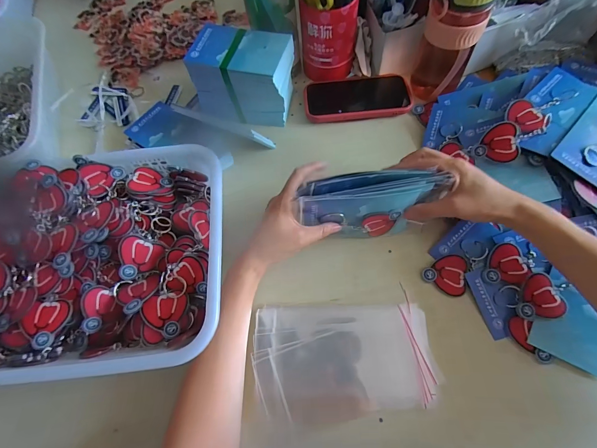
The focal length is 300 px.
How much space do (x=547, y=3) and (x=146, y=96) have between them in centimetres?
65.4

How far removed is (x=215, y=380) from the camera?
297 mm

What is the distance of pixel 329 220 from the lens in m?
0.370

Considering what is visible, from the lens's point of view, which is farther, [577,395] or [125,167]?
[125,167]

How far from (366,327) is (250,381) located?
0.148 metres

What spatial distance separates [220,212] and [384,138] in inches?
11.22

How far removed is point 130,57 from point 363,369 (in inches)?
26.76

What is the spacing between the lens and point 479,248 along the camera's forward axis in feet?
1.240

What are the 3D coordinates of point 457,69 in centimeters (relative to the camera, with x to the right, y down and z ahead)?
(24.2, -23.5, 45.8)

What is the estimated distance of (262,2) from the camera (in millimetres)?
420

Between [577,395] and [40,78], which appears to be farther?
[40,78]

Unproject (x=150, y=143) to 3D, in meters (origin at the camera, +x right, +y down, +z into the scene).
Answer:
(-0.229, -0.125, 0.468)

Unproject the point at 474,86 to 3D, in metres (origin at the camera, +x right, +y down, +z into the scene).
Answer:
(0.274, -0.213, 0.469)

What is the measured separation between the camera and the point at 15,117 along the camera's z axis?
18.55 inches

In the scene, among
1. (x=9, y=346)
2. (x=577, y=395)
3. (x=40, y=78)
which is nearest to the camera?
(x=577, y=395)

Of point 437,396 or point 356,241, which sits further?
point 356,241

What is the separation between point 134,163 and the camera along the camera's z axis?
0.413m

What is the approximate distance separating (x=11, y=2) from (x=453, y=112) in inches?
33.53

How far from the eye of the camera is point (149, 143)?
18.46 inches

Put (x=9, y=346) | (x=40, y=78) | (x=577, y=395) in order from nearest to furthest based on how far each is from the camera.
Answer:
(x=577, y=395) < (x=9, y=346) < (x=40, y=78)

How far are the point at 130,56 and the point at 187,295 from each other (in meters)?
0.513

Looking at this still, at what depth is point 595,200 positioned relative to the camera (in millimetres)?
367

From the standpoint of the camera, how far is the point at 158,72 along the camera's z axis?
22.76 inches
